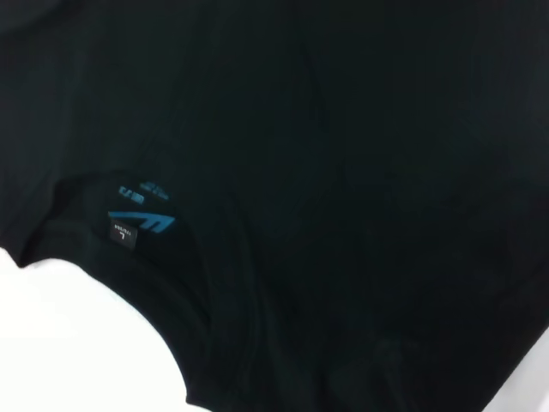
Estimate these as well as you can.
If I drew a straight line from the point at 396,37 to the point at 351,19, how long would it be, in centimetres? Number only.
2.5

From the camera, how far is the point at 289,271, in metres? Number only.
0.249

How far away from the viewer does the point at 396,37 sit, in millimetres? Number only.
237

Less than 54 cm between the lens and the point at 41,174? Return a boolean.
true

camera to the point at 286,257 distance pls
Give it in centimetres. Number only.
25.0

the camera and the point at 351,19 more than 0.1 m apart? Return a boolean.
true

